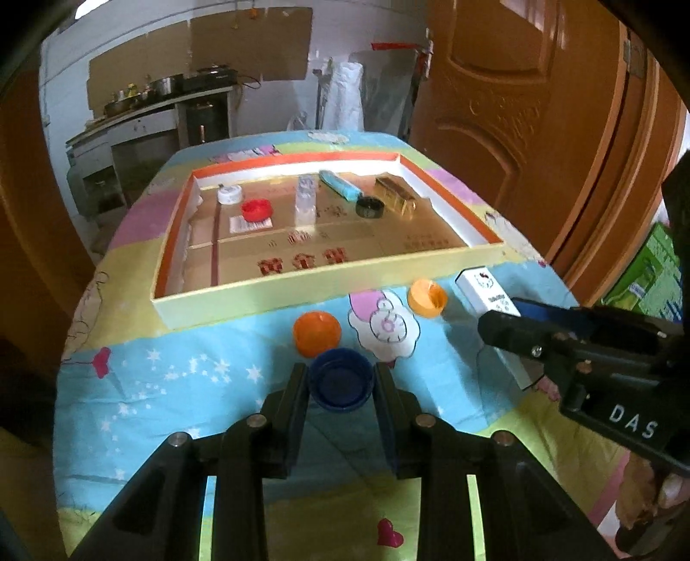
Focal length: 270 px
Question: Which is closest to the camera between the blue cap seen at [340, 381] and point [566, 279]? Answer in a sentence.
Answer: The blue cap seen at [340, 381] is closer.

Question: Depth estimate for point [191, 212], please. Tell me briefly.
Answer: 9.9 inches from the camera.

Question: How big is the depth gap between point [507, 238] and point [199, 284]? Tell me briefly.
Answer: By about 3.9 inches.

